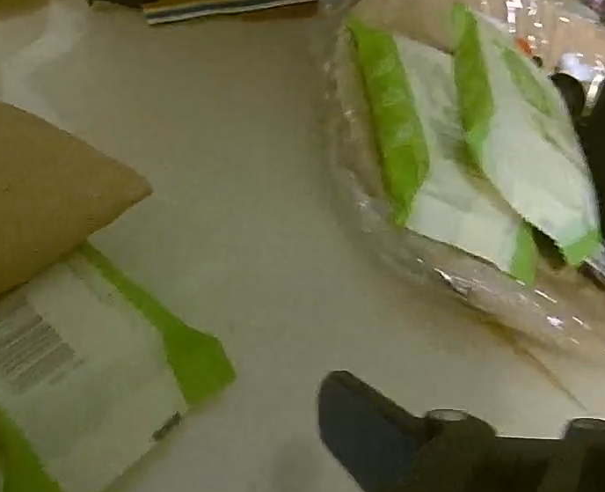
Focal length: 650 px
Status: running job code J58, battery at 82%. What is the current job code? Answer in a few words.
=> J58
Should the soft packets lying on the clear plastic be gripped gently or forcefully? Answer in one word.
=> Gently
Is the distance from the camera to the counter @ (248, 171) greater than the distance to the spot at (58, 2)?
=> No.
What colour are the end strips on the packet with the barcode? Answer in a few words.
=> Bright green
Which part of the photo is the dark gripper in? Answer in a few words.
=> The bottom right
